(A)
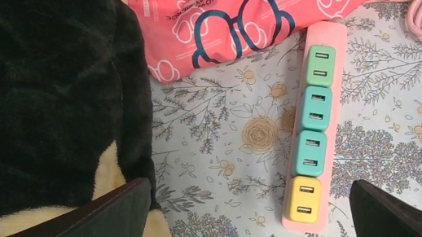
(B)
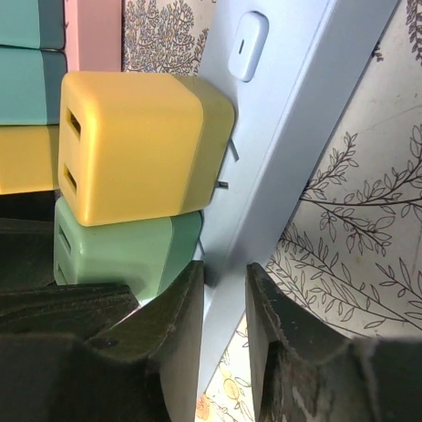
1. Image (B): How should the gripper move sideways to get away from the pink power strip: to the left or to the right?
Right
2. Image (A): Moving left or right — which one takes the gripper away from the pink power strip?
Left
